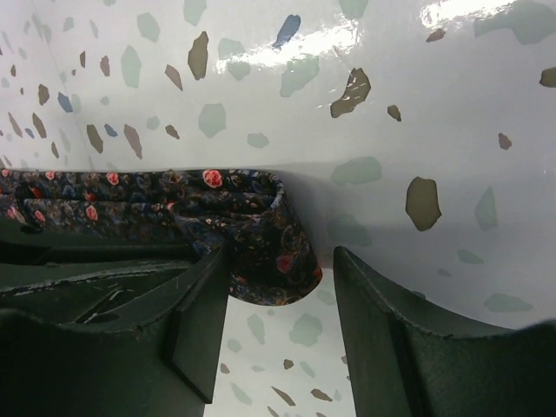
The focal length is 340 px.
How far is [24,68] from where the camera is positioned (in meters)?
0.232

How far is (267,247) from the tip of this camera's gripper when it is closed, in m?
0.010

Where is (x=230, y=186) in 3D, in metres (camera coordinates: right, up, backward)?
(-0.026, 0.013, -0.165)

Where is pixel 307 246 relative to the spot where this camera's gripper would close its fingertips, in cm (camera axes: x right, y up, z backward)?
(1.2, 0.3, -0.4)

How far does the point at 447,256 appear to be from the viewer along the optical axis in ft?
0.413

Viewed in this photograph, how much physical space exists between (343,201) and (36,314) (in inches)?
5.32

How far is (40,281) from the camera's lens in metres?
0.136

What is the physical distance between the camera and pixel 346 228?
0.145 metres

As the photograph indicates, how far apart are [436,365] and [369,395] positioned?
45 millimetres

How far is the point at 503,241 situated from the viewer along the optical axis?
114 millimetres

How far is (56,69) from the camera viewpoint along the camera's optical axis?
0.701 feet

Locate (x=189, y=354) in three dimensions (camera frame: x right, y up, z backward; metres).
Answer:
(-0.024, -0.036, -0.087)

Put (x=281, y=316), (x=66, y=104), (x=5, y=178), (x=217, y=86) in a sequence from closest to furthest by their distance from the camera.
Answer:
1. (x=217, y=86)
2. (x=281, y=316)
3. (x=66, y=104)
4. (x=5, y=178)

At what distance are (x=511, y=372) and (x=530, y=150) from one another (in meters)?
0.086

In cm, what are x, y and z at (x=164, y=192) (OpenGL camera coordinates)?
(-6.8, 1.2, -19.4)

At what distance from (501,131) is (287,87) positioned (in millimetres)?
76

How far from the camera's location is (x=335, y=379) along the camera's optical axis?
0.185 m

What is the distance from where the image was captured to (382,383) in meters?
0.078

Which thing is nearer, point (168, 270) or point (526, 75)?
point (526, 75)

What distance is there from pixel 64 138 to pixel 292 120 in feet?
0.623

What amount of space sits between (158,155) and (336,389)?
0.164m

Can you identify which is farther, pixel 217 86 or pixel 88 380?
pixel 217 86

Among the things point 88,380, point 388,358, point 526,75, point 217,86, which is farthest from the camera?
point 217,86

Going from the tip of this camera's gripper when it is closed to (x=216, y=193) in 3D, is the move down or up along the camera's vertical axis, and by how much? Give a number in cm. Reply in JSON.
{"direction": "up", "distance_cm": 2.8}

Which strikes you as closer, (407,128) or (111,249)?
(407,128)

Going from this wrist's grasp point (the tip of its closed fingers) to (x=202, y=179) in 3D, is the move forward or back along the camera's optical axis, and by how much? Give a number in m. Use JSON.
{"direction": "forward", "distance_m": 0.025}

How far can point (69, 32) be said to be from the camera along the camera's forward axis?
7.58 inches
